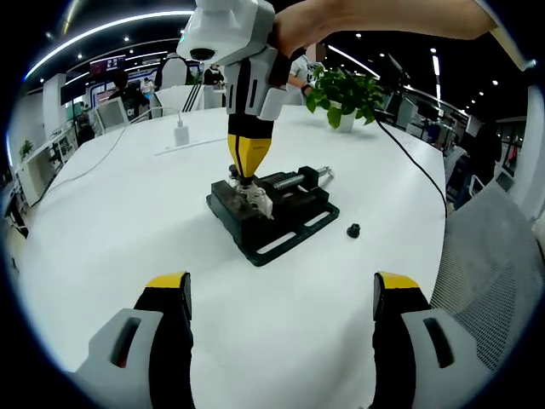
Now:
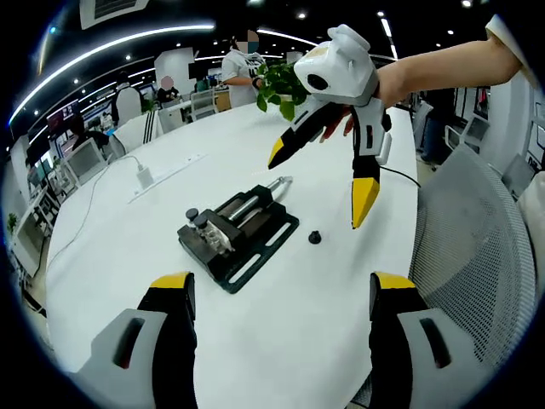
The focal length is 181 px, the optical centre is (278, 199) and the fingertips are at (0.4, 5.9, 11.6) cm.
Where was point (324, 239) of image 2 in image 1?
[361, 235]
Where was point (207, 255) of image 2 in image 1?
[243, 213]
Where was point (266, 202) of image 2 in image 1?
[310, 185]
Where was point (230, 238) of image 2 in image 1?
[274, 203]
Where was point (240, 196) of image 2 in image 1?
[282, 174]
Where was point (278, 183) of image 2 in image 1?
[324, 171]
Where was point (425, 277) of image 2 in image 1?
[446, 297]
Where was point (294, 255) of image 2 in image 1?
[330, 242]
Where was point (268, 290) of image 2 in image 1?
[299, 270]
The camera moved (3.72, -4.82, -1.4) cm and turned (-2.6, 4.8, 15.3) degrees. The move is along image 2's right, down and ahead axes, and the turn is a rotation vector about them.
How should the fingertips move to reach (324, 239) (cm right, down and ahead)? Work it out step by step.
Same point in image 1: (361, 235)
Lens distortion: small
Corrected for the turn = (361, 235) rotated by (2.6, -4.8, -15.3) degrees = (348, 205)
Shift in y = 205 - 239 = -34 px
Pixels from centre = 205 - 199 = 6 px
Depth = (focal length · move down - pixels from centre · move ahead) / shift = (181 · (-4.82) - 6 · (-1.4)) / (-34) = (-872.42 - (-8.4)) / (-34) = -864.02 / (-34) = 25.4 cm
Right of the camera ≈ 6.6 cm
Down from the camera ≈ 5.8 cm
From the fingertips = (right, down, depth) - fingertips = (6.6, 5.8, 25.4) - (0.4, 5.9, 11.6) = (6.2, -0.1, 13.8) cm
If I closed now, would that point be between the fingertips? no
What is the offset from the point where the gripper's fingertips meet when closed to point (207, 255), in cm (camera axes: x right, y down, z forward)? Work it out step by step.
Same point in image 1: (243, 213)
Lens distortion: too large to triangulate
Estimated depth ≈ 18.9 cm
Right of the camera ≈ -8.2 cm
Down from the camera ≈ 6.4 cm
From the fingertips = (right, down, depth) - fingertips = (-8.2, 6.4, 18.9) - (0.4, 5.9, 11.6) = (-8.6, 0.5, 7.3) cm
If I closed now, would that point be between the fingertips? no
